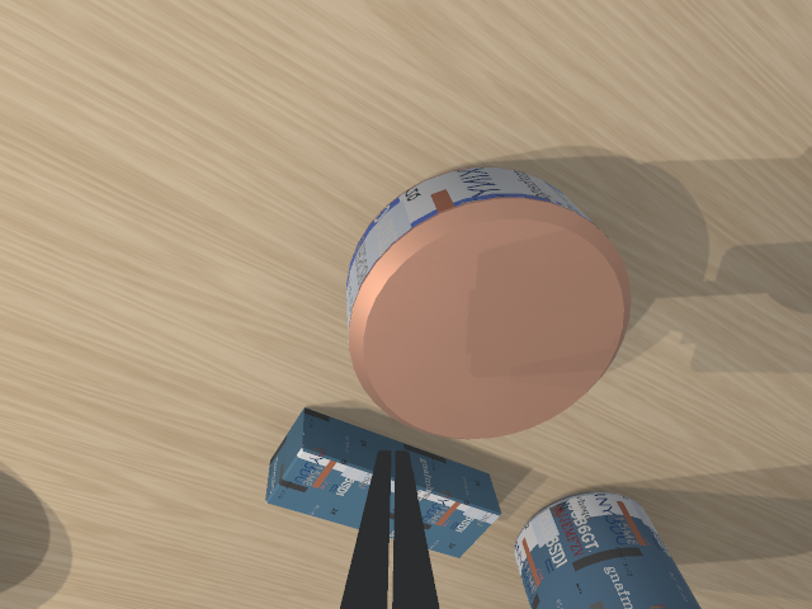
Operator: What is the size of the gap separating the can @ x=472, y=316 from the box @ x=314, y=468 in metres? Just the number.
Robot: 0.031
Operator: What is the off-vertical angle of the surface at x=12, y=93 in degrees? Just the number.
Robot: 90
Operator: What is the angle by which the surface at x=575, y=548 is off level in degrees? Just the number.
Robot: 90
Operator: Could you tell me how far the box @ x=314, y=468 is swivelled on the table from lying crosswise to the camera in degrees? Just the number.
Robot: 31
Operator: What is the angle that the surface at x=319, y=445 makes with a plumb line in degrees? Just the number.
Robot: 1
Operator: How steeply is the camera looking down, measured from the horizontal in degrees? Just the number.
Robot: 58
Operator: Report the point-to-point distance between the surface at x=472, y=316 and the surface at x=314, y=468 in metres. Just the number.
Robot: 0.086
